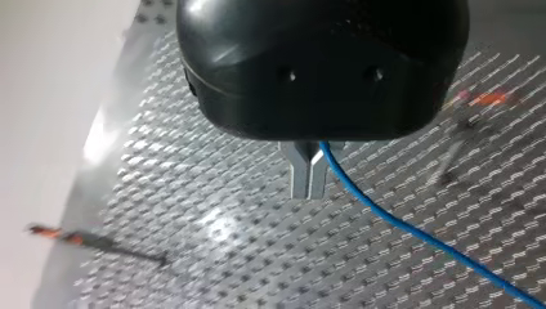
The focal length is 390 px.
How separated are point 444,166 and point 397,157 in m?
0.047

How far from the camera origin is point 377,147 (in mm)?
422

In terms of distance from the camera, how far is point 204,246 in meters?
0.416

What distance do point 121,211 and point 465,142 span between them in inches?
15.03

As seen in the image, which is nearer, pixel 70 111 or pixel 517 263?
pixel 517 263

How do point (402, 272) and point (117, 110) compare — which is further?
point (117, 110)

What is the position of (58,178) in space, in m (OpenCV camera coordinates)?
(-0.266, 0.019, 0.480)

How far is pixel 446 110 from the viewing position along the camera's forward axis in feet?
1.389

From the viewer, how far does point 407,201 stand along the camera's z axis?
397 millimetres

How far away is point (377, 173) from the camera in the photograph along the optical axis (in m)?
0.411

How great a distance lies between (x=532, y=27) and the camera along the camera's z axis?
1.453 feet

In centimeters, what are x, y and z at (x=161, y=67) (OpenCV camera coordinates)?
(-14.9, -12.5, 51.2)

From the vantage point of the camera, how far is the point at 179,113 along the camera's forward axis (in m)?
0.481

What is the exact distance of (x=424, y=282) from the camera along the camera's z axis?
0.367 meters

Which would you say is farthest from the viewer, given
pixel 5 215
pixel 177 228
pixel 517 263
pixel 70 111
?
pixel 70 111

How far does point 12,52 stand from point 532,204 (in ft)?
2.255

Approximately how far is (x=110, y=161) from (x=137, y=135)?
44mm

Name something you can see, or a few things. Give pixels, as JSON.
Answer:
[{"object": "cable", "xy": [398, 223]}]
